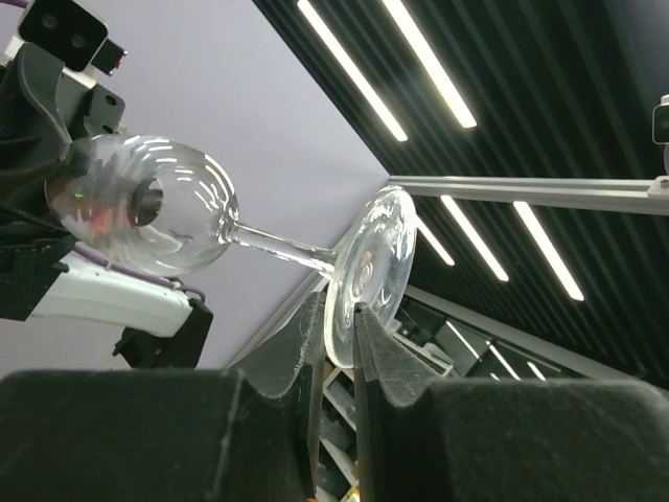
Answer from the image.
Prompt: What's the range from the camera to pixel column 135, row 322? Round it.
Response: Roughly 0.5 m from the viewpoint.

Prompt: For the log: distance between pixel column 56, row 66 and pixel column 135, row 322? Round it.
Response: Somewhere around 0.3 m.

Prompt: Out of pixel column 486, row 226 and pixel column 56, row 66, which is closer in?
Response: Pixel column 56, row 66 sits closer.

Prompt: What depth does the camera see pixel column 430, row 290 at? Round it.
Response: Depth: 6.0 m.

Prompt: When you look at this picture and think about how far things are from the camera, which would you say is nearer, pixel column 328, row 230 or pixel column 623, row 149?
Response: Pixel column 328, row 230, it seems.

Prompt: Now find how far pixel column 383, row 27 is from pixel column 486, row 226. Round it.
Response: About 1.8 m, straight-line.

